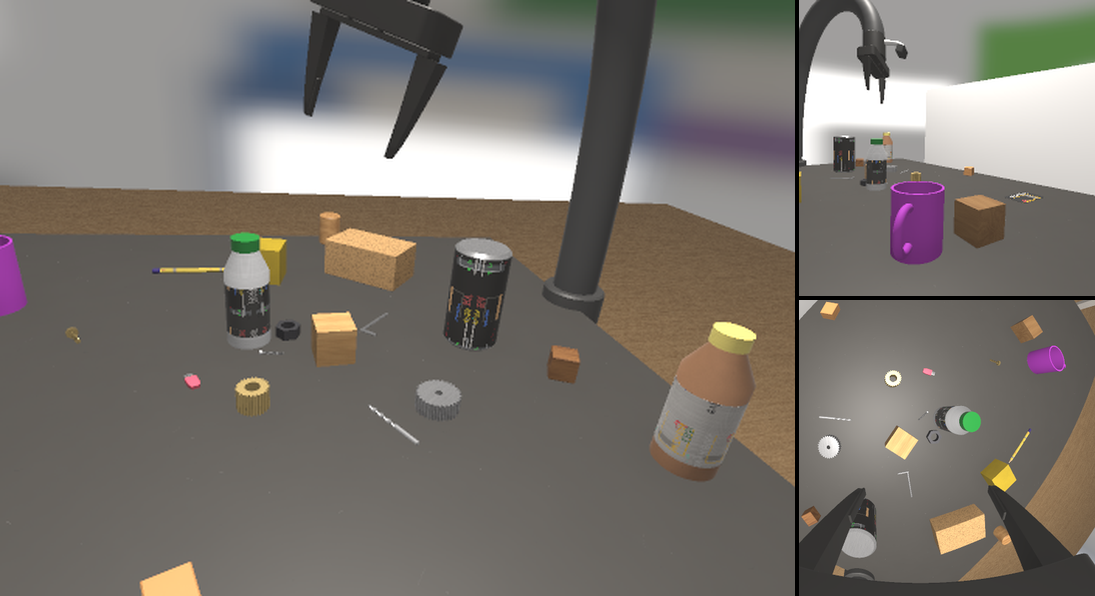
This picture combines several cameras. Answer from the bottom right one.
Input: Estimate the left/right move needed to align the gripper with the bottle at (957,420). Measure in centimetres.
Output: right 4.7 cm
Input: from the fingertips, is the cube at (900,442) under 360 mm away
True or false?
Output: true
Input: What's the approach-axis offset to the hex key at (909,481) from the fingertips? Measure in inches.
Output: about 8.7 in
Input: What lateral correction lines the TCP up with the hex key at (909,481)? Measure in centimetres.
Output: left 3.4 cm
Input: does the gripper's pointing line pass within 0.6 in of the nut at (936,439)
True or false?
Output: false
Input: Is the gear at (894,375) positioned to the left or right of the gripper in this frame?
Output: left
